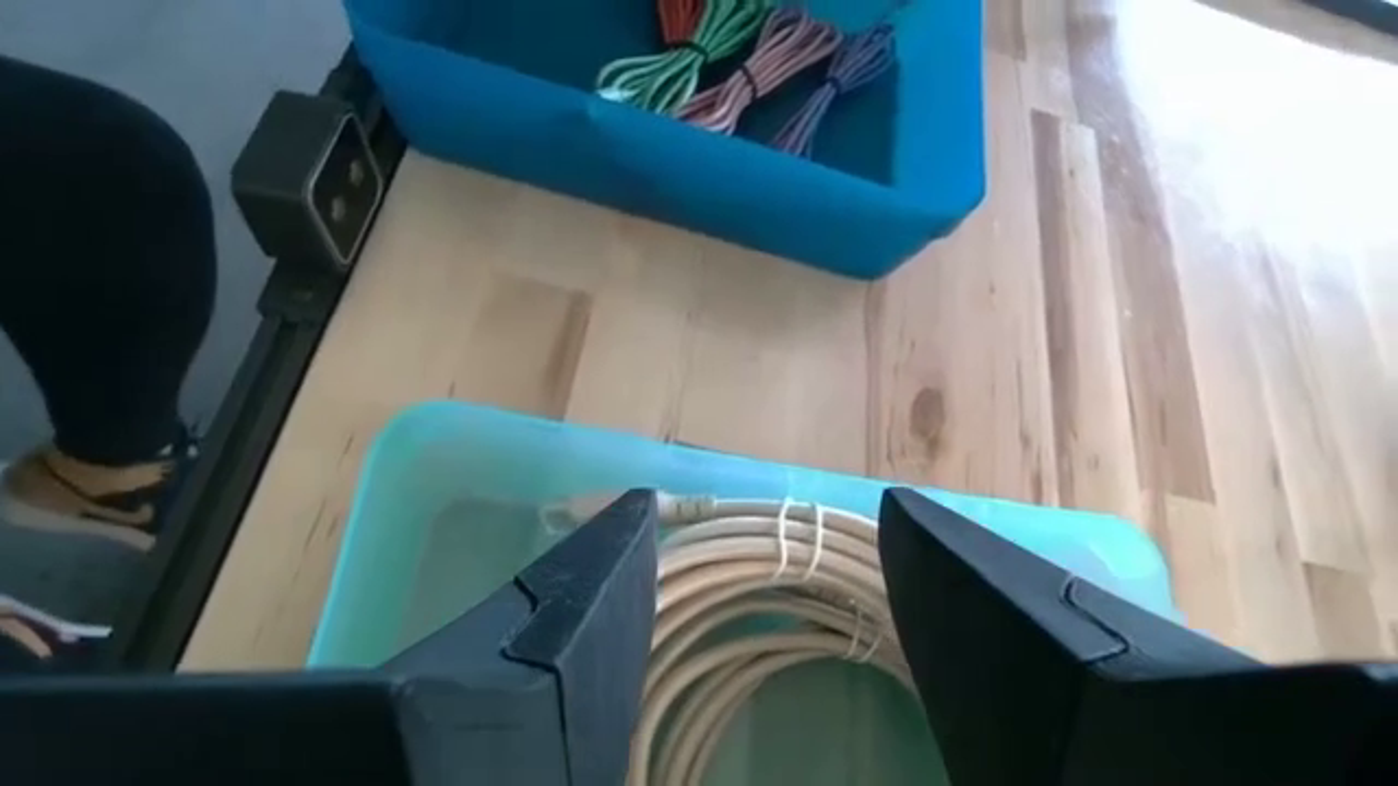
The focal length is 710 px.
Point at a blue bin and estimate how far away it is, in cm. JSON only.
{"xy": [564, 145], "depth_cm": 28.9}
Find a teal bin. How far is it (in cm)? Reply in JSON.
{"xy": [429, 538], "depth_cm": 24.7}
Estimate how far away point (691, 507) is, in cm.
22.3
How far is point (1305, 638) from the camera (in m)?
0.322
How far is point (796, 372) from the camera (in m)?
0.313
